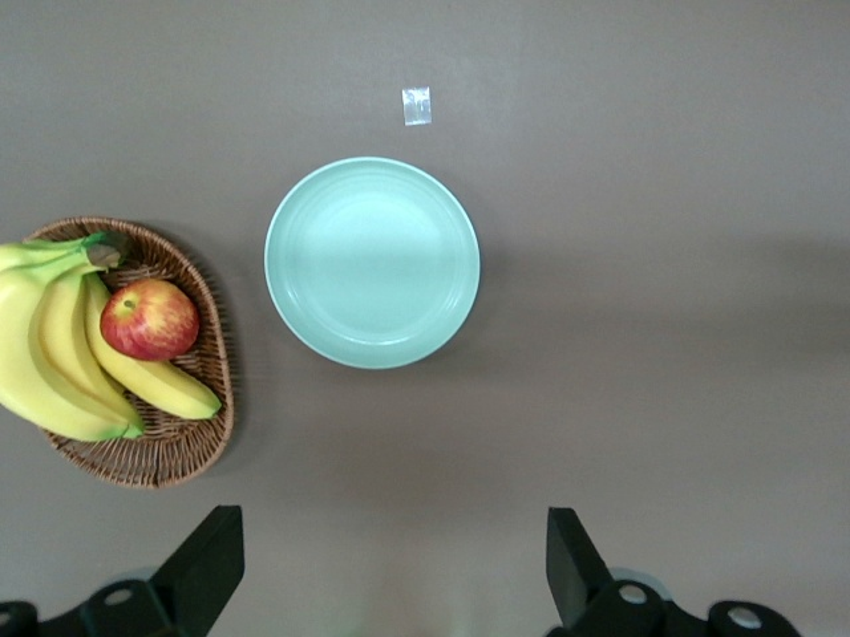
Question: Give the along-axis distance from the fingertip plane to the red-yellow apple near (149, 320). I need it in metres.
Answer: 0.274

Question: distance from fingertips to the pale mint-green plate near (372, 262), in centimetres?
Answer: 35.1

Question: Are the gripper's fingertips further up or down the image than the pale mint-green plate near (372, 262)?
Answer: down

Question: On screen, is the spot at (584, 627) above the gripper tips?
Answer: no

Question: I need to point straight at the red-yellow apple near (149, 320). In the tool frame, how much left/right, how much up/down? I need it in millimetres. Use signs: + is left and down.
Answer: (227, -42)

